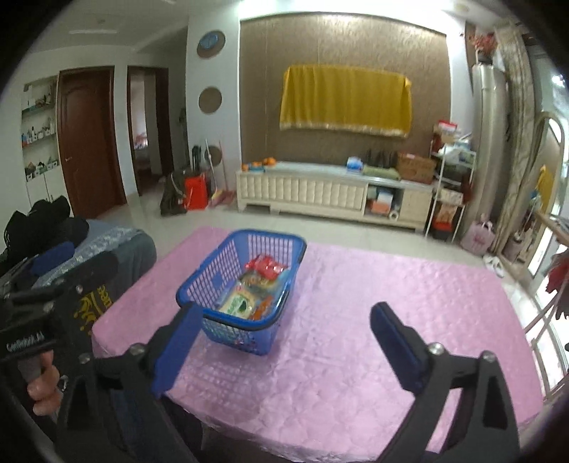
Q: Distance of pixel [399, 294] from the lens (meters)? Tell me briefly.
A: Around 0.50 metres.
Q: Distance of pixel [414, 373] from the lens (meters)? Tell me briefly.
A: Around 0.06 metres.
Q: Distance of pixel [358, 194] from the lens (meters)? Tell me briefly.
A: Around 1.68 metres.
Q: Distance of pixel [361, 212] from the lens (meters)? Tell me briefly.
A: Around 1.75 metres.
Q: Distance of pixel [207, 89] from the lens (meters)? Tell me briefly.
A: Around 1.79 metres.
